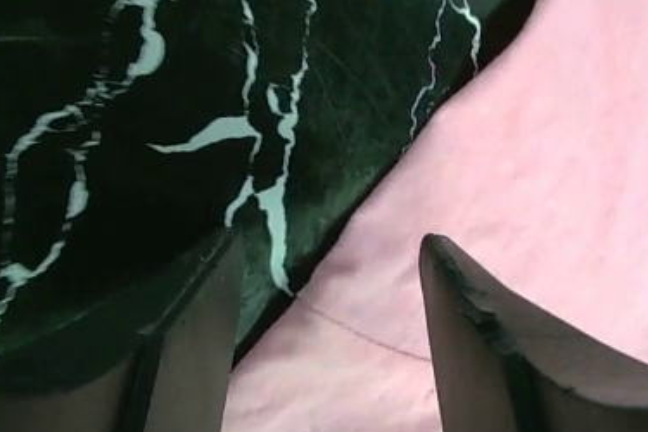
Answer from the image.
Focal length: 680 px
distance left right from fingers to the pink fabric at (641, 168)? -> Right 9.9 cm
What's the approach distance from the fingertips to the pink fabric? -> 5.7 cm
